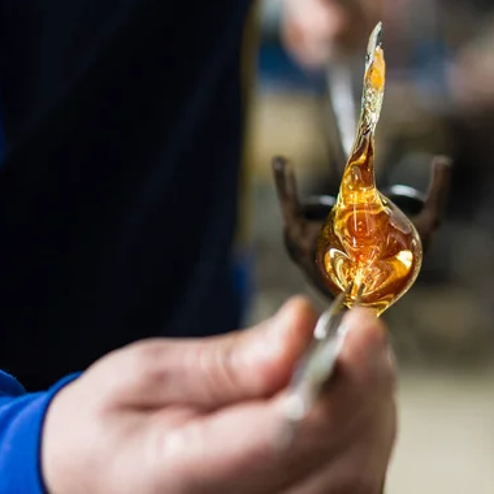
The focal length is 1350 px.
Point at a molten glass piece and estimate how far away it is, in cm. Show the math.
Location: (368, 215)
Edge pixels: (368, 306), (378, 25)
Apparent size = √((378 − 368)² + (306 − 25)²) = 281 px
Actual size ≈ 11.1 cm
Distance from the camera = focal length × actual size / apparent size = 1350 × 11.1 / 281 = 53.3 cm
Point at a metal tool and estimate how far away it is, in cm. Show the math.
Location: (315, 367)
Edge pixels: (281, 446), (350, 284)
Apparent size = √((350 − 281)² + (446 − 284)²) = 176 px
Actual size ≈ 4.8 cm
Distance from the camera = focal length × actual size / apparent size = 1350 × 4.8 / 176 = 36.8 cm
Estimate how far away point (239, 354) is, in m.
0.388
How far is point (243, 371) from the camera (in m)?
0.385
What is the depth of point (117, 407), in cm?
39.8
